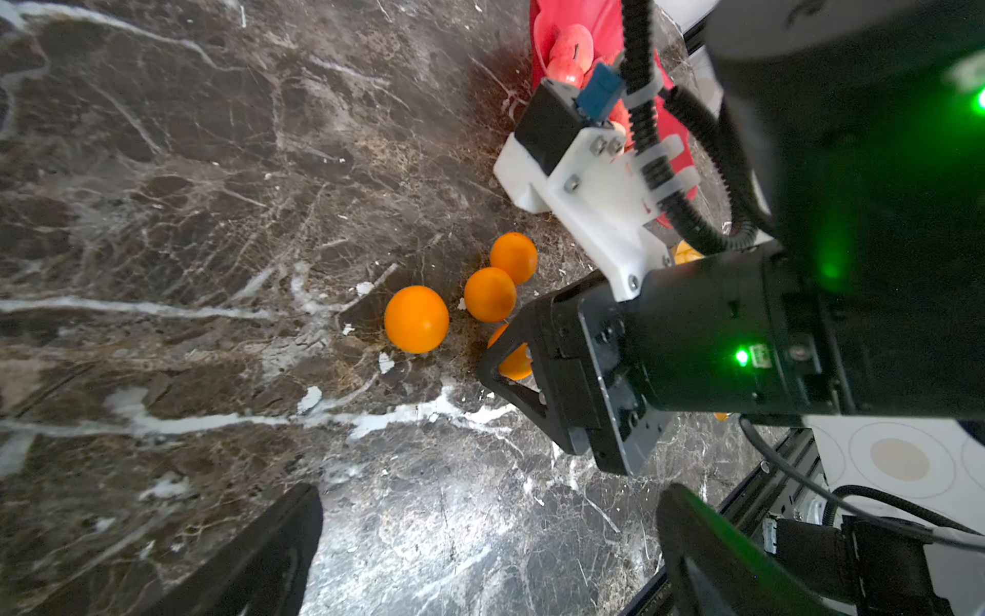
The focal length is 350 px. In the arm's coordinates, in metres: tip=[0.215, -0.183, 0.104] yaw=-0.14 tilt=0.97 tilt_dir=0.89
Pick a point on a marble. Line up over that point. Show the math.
Marble: at (349, 226)
Going straight down, the gripper lands at: (369, 471)
Gap right in the image: about -0.025 m
Gap up in the image: about 0.118 m
Image right, in the arm's axes = (cos(yaw), sin(yaw)) = (cos(-0.14), sin(-0.14)) = (0.990, -0.140)
Image up, in the arm's axes = (-sin(yaw), cos(yaw)) = (0.140, 0.990)
Move = gap right * image right + gap up * image up = -0.025 * (0.990, -0.140) + 0.118 * (0.140, 0.990) = (-0.008, 0.120) m
New position = tip + move = (0.215, -0.183) + (-0.008, 0.120) = (0.207, -0.063) m
Length of the move = sqrt((-0.008)^2 + 0.120^2) = 0.120 m
Lined up before the move (within 0.02 m)? 0.120 >= 0.02, so no
